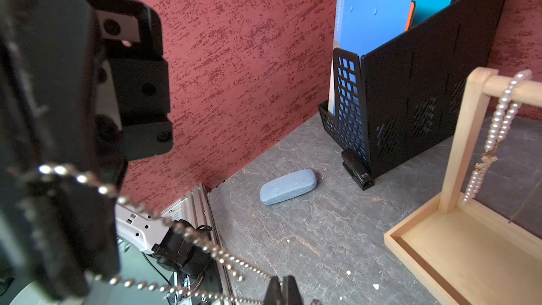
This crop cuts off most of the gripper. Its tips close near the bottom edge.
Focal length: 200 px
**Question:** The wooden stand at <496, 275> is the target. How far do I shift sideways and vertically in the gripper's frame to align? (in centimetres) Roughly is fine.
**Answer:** Aligning the claw with the wooden stand at <496, 275> in the gripper's own frame takes 31 cm right and 17 cm down.

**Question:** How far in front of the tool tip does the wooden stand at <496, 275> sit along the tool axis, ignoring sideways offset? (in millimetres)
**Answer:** The remaining forward travel before the fingers are even with the wooden stand at <496, 275> is 141 mm.

